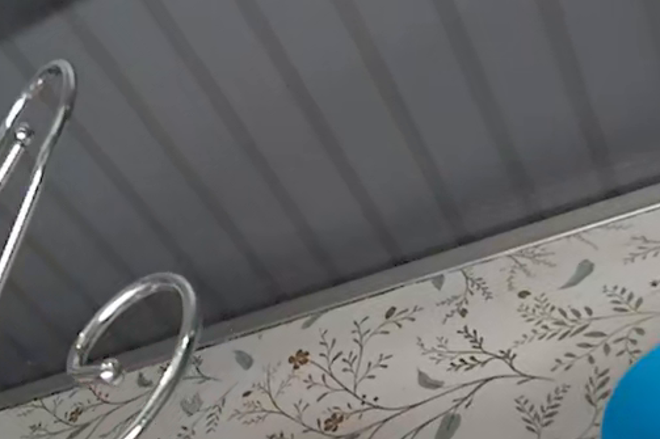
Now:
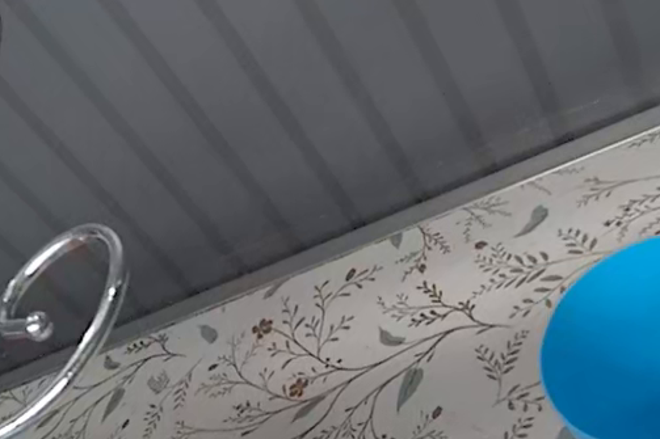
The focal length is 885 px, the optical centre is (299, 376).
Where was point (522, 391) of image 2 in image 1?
out of view
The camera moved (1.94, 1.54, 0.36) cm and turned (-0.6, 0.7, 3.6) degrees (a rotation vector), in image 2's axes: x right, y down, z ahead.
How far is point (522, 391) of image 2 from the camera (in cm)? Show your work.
In image 1: out of view, so can't triangulate
Estimated depth: about 52.3 cm
